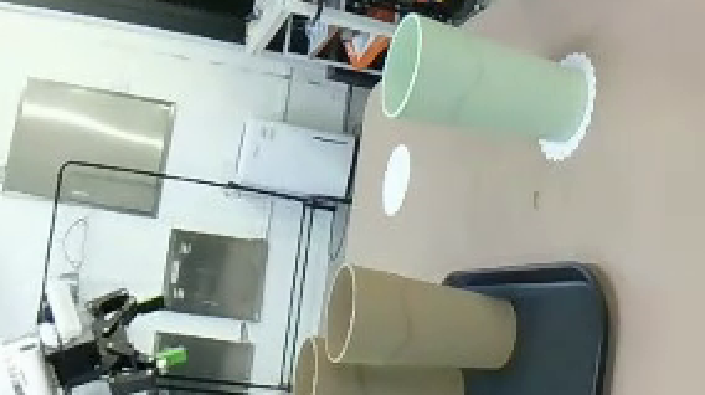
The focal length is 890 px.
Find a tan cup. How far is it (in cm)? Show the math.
Pixel: (383, 316)
Edges: (326, 314), (515, 321)
Span in pixels = √((515 - 326)² + (321 - 314)²) = 189 px
Actual span ≈ 17.0 cm
Distance = focal length × actual span / span in pixels = 890 × 17.0 / 189 = 80.1 cm
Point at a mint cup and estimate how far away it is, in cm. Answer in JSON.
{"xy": [445, 78], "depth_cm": 67.6}
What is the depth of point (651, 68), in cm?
64.4
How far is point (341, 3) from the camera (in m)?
3.272
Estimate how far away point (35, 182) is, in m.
4.301
